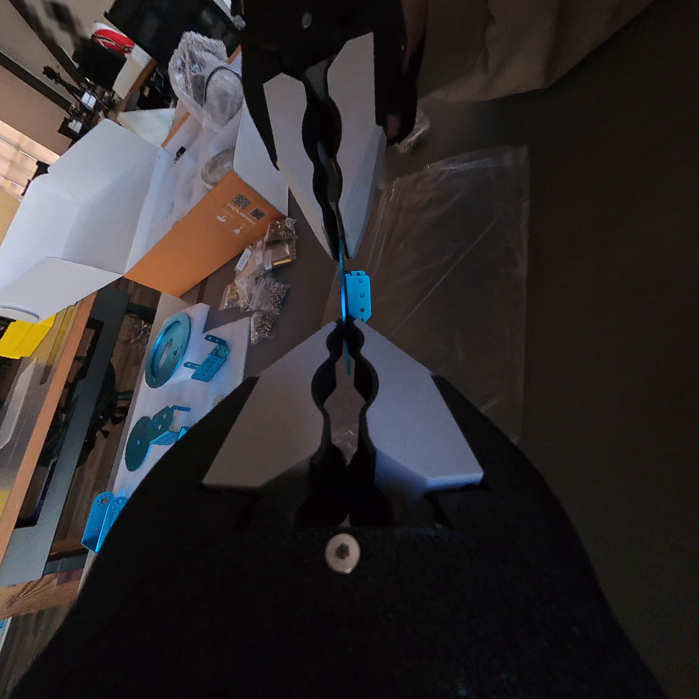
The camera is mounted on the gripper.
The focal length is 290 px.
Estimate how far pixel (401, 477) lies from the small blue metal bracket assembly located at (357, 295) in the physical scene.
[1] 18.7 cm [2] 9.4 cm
[2] 9.4 cm
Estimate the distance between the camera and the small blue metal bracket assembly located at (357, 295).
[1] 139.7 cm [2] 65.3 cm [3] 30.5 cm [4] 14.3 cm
[4] 14.3 cm
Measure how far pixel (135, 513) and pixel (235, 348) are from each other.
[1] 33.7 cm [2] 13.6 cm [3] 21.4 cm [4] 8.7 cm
[1] 33.7 cm
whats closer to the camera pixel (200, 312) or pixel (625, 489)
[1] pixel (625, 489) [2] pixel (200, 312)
[1] pixel (625, 489)
